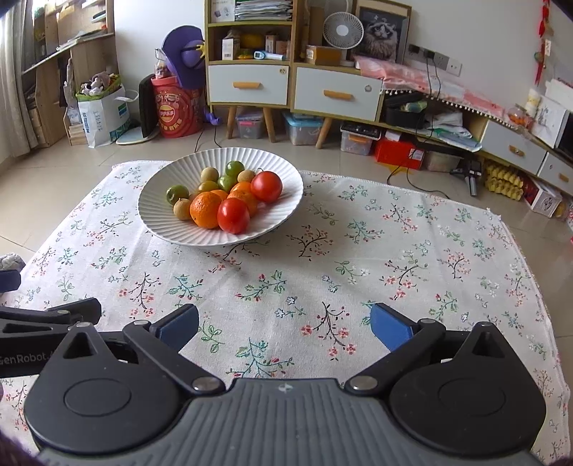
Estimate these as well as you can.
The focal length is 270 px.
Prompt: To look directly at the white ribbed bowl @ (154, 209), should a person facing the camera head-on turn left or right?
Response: right

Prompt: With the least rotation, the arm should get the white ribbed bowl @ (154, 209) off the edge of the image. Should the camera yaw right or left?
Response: right

